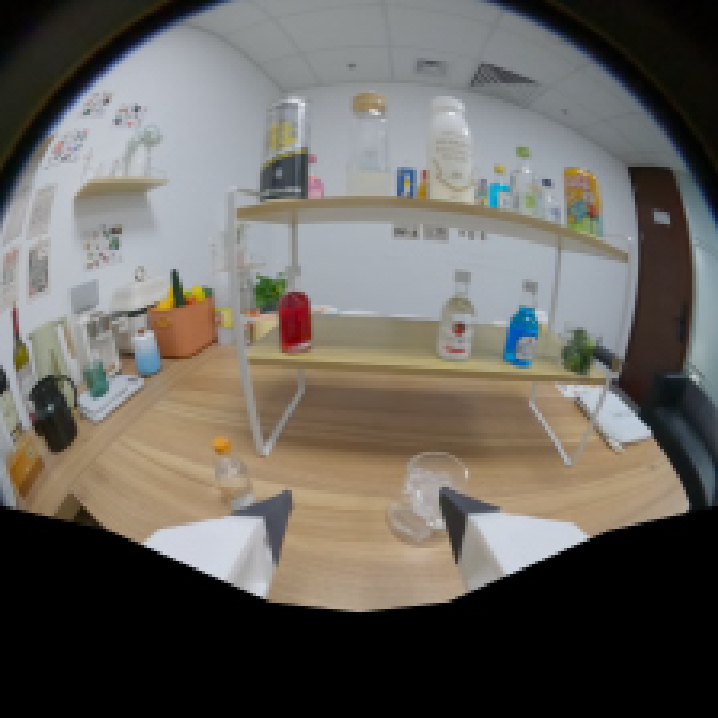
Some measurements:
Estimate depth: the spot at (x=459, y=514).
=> Roughly 9.6 cm from the viewpoint.
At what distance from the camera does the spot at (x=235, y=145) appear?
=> Maybe 118.3 cm.
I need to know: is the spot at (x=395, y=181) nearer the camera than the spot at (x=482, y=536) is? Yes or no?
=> no
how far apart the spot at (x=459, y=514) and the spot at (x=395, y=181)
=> It comes to 215.9 cm.
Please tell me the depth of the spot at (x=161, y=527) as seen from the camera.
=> Somewhere near 22.6 cm.
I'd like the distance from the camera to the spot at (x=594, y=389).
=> 54.7 cm.
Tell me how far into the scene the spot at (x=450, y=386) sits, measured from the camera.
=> Estimated at 58.0 cm.
